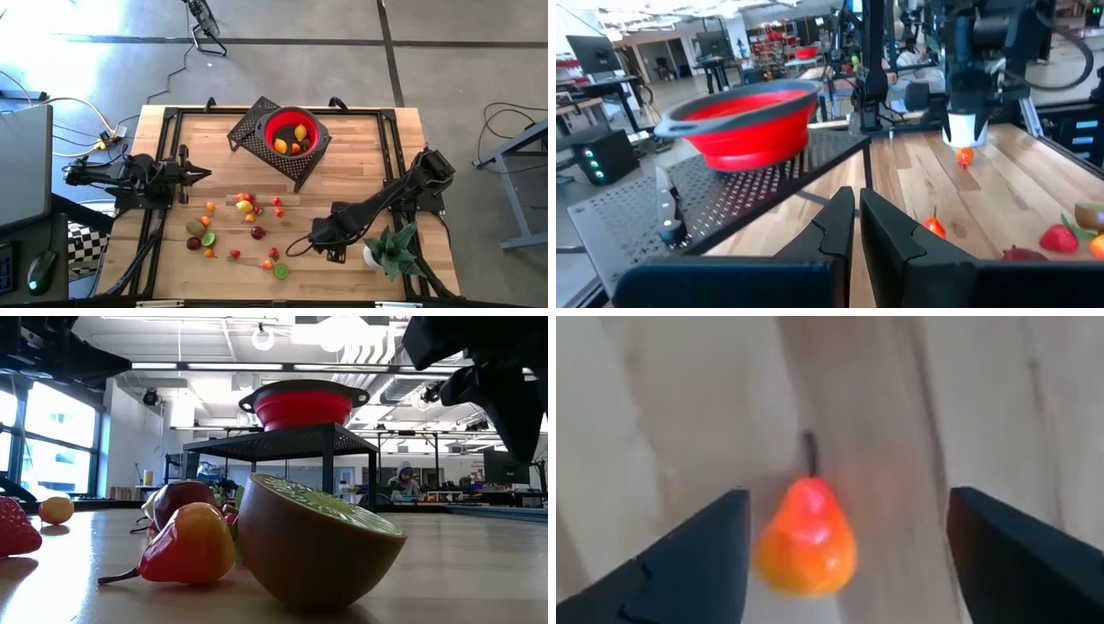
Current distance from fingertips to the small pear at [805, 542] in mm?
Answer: 57 millimeters
